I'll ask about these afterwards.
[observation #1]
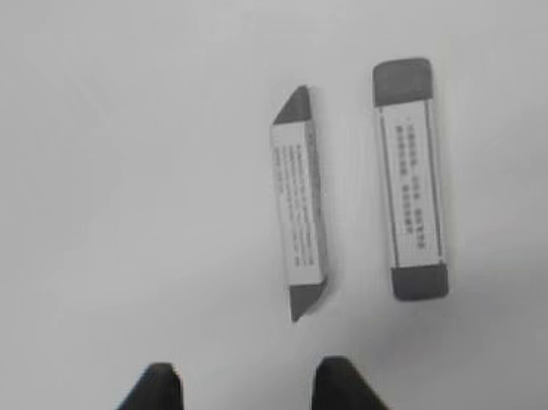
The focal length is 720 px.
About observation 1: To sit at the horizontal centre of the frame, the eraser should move left.
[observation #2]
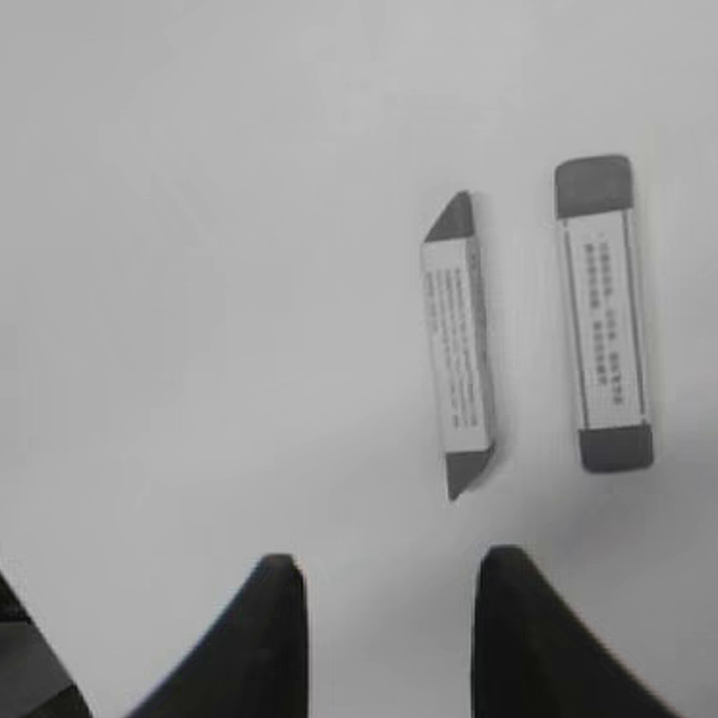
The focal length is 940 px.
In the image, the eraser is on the right.
